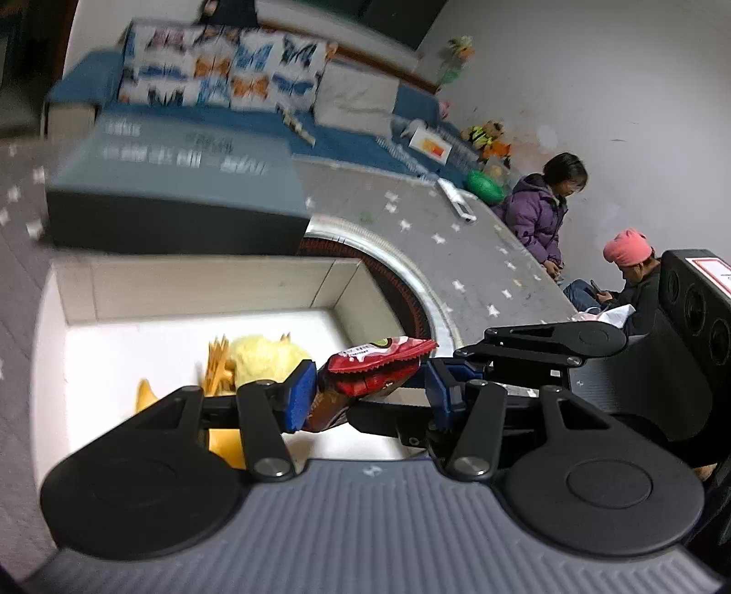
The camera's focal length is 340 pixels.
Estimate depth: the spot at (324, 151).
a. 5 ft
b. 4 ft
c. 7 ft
a. 5 ft

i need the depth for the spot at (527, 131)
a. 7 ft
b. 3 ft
a. 7 ft

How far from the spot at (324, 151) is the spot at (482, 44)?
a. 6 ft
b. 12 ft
a. 6 ft

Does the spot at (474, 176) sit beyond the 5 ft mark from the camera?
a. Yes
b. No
a. Yes

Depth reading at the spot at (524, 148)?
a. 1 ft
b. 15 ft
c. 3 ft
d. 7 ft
d. 7 ft

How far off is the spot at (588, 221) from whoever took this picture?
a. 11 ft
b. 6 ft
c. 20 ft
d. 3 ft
b. 6 ft

